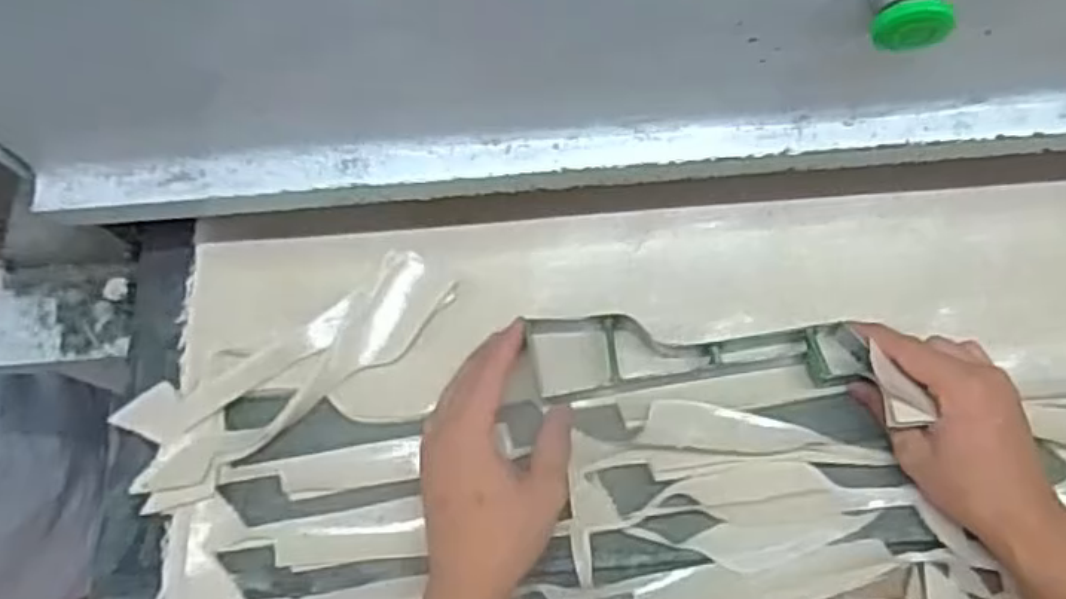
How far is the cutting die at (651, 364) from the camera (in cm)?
55.9
